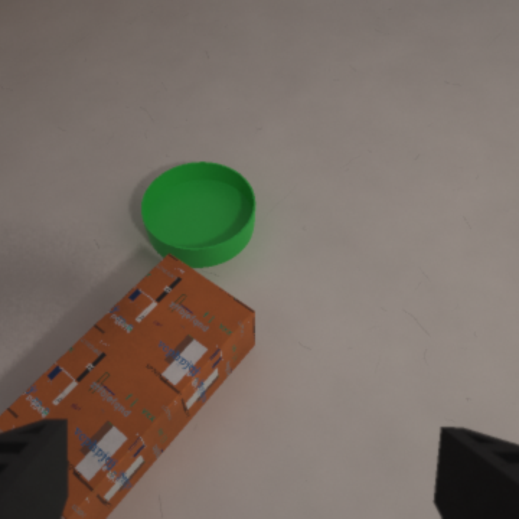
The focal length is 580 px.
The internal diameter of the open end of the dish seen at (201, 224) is 3.3 in.
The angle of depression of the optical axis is 55 deg.
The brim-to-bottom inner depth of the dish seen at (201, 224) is 0.7 in.
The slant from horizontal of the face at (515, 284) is 0 deg.
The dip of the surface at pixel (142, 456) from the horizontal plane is 90 deg.
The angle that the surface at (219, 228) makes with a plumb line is 90 deg.
